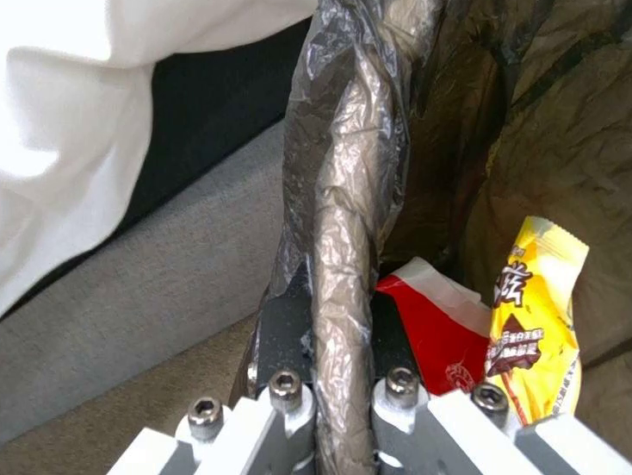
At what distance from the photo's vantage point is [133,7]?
0.222m

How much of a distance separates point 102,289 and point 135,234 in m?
0.064

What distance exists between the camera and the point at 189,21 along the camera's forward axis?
0.806ft

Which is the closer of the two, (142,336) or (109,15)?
(109,15)

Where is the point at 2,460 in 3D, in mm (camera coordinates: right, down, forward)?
(-395, 211, 496)

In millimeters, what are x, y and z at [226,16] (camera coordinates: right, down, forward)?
(-56, -103, 262)

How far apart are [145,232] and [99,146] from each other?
0.612ft

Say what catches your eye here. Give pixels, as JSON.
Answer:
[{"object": "red-and-white wrapper", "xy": [432, 328]}, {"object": "yellow wrapper", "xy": [538, 319]}]

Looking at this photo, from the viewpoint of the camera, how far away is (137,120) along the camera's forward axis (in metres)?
0.253

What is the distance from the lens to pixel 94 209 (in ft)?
0.857

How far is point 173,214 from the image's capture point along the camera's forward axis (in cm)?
42.2

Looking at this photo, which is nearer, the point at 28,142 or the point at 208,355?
the point at 28,142

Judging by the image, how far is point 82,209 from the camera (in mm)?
253

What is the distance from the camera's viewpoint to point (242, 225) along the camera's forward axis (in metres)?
0.480

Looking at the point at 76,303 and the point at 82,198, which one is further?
the point at 76,303

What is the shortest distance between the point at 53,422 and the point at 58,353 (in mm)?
116

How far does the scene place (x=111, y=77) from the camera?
22.8 cm

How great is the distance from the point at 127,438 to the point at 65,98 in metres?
0.405
